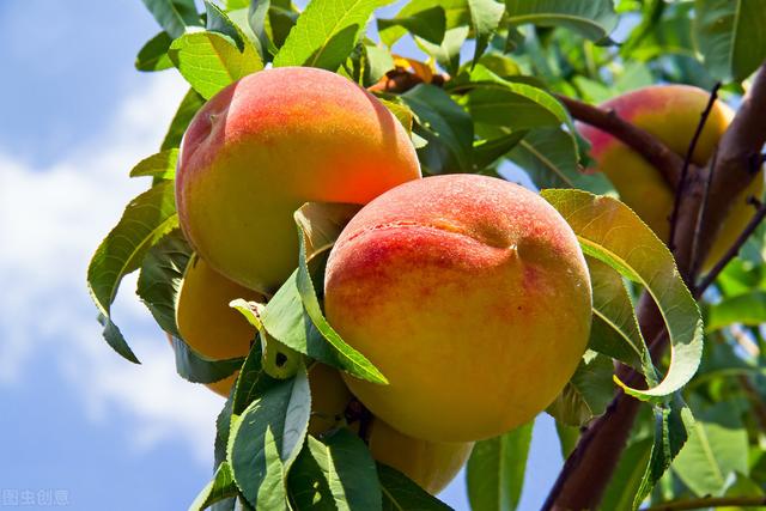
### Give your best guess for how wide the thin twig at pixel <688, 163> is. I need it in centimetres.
0.3 centimetres

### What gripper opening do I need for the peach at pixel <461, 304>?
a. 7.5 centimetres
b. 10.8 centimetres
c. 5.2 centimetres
a

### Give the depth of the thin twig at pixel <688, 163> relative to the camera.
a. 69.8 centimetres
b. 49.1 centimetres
a

